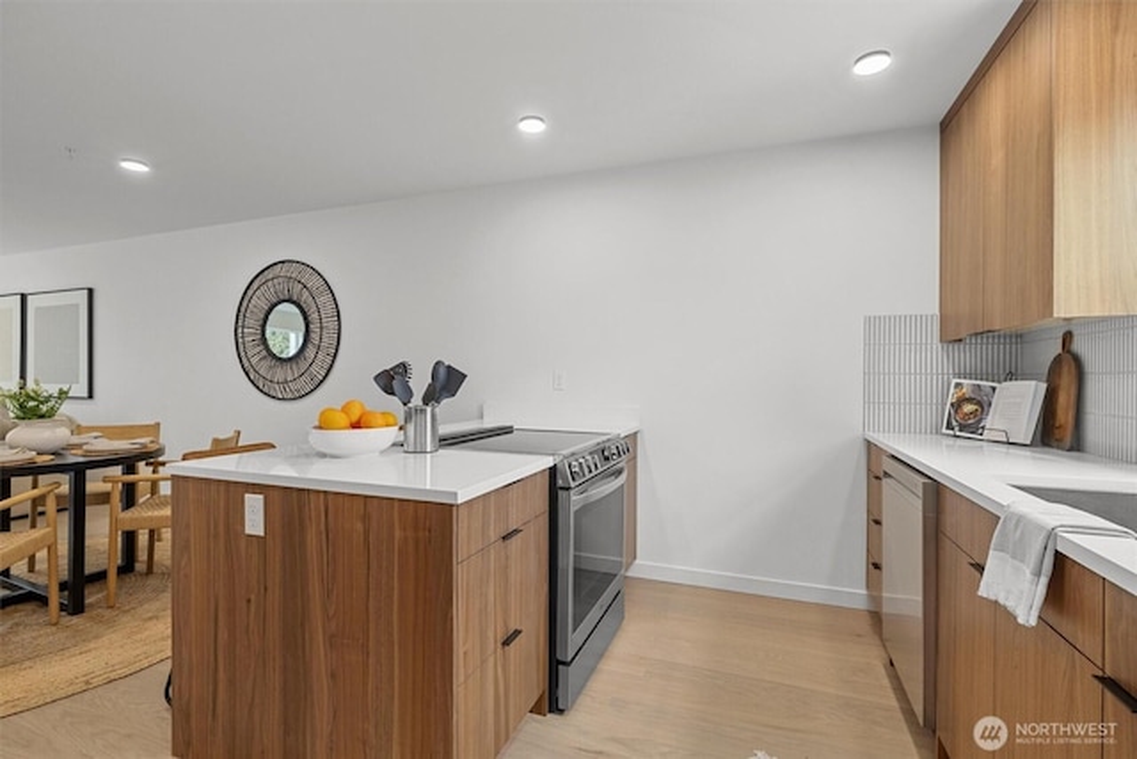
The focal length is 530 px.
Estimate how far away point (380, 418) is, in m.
1.722
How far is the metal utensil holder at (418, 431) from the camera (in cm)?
179.0
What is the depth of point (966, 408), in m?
2.430
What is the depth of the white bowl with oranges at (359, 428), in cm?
165.0
